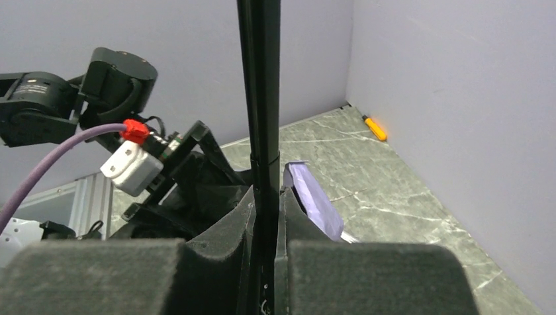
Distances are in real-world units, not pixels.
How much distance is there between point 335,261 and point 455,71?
22.15 inches

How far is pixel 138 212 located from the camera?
319 millimetres

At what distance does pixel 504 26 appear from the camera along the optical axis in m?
0.383

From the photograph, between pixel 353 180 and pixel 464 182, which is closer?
pixel 464 182

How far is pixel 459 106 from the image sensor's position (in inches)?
19.56

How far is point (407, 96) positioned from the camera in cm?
62.0

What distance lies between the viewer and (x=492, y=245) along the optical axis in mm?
511

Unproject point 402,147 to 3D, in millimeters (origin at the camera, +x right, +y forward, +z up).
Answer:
(303, 691, 23)

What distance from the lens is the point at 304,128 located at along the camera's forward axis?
0.821 metres

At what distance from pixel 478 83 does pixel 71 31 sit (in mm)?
729

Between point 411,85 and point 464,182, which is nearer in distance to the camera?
point 464,182

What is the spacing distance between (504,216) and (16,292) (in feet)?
1.999

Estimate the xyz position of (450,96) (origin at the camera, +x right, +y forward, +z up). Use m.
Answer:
(0.312, 0.510, 0.110)

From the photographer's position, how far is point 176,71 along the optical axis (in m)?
0.665

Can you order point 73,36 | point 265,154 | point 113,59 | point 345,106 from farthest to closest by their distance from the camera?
point 345,106 → point 73,36 → point 113,59 → point 265,154

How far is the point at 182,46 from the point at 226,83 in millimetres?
136

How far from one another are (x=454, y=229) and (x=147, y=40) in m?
0.739

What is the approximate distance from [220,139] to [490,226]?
0.668 metres

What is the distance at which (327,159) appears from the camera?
2.390ft

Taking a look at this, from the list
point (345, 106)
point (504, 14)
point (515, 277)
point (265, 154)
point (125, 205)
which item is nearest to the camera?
point (265, 154)

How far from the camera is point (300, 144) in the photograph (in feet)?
2.551

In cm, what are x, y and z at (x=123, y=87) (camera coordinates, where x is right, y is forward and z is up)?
(-16.8, 31.2, 7.6)

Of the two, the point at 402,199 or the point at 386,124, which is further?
the point at 386,124
